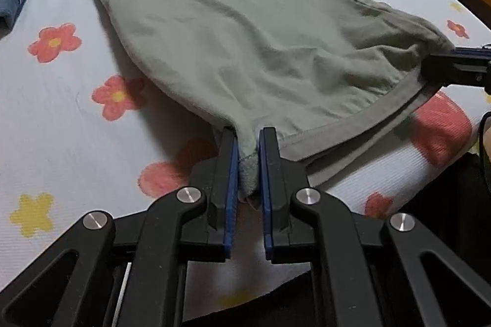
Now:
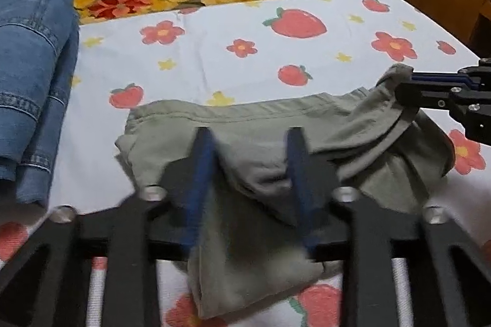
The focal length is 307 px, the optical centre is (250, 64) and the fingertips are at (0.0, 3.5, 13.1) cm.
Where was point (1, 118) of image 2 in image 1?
out of view
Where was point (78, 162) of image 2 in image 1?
[47, 2]
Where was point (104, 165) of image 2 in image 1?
out of view
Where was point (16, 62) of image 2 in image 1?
out of view
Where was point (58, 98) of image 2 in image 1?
out of view
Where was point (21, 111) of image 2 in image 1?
out of view
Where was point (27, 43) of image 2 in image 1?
out of view
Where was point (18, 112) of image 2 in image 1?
out of view
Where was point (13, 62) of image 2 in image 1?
out of view
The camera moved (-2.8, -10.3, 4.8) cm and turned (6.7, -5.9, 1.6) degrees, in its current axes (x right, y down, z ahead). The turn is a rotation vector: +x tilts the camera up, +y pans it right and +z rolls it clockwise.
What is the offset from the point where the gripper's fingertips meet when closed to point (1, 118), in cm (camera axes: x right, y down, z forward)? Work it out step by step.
Match in image 1: out of view, so can't triangulate
Depth ~ 14.8 cm
Right of the camera ~ -16.2 cm
Down from the camera ~ 3.5 cm
Offset = (right, down, depth) - fingertips = (-16.2, 3.5, 14.8) - (0.0, 3.5, 13.1) = (-16.2, 0.0, 1.7) cm
Between the fingers? no
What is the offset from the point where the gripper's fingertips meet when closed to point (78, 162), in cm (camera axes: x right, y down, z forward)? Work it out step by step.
Match in image 1: (47, 2)
Lens distortion: too large to triangulate
Depth ~ 20.4 cm
Right of the camera ~ -13.4 cm
Down from the camera ~ 7.6 cm
Offset = (right, down, depth) - fingertips = (-13.4, 7.6, 20.4) - (0.0, 3.5, 13.1) = (-13.4, 4.1, 7.3) cm
Between the fingers? no
